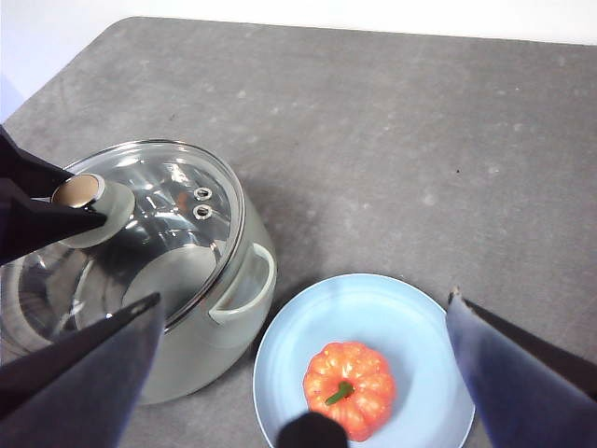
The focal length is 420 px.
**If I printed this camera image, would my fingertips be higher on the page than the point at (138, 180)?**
No

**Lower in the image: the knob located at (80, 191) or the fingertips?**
The fingertips

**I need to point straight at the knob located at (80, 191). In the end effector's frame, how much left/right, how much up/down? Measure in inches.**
Left: 7.1 in, down: 1.1 in

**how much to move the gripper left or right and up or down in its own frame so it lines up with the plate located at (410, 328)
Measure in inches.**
Right: 4.1 in, down: 6.9 in

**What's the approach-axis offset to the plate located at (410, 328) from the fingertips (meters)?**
Around 0.236 m

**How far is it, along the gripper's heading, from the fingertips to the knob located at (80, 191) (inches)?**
Around 8.3 in

